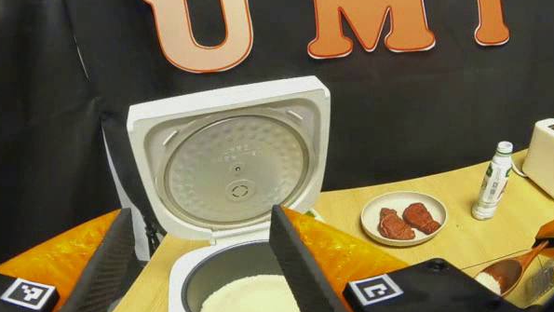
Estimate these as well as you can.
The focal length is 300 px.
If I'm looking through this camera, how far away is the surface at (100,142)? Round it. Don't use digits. Ninety-one centimetres
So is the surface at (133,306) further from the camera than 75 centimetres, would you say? No
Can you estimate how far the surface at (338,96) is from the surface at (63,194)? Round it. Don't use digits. Eighty-five centimetres
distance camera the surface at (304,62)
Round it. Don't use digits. Seventy-four centimetres
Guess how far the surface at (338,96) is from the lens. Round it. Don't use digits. Seventy-six centimetres
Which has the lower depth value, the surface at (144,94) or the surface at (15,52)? The surface at (15,52)
